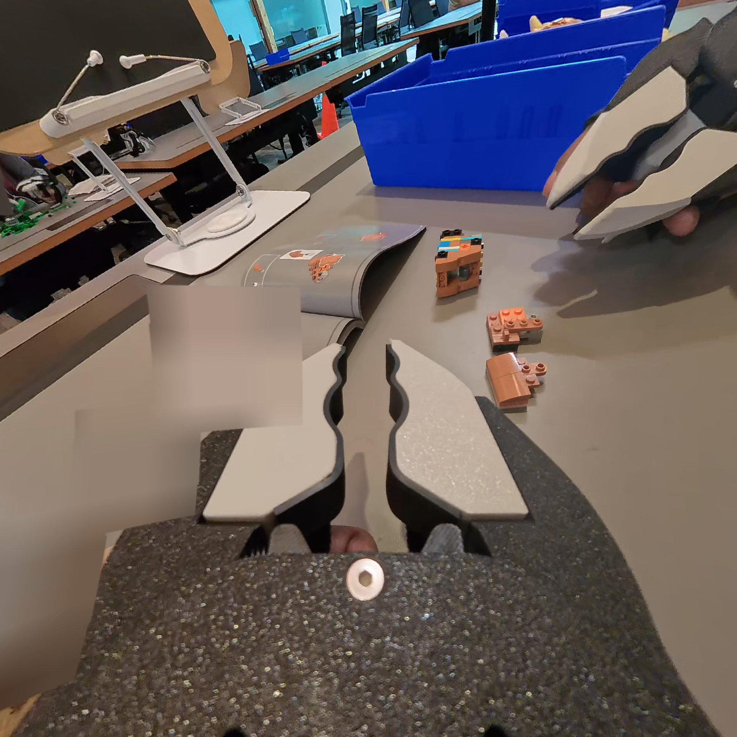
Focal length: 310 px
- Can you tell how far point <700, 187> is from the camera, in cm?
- 17.0 centimetres
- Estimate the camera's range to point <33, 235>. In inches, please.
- 47.1 inches
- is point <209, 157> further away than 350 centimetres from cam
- no
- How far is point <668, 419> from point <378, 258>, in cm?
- 25.6 centimetres
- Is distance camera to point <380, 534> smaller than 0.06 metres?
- no
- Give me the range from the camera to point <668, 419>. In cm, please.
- 15.9 centimetres
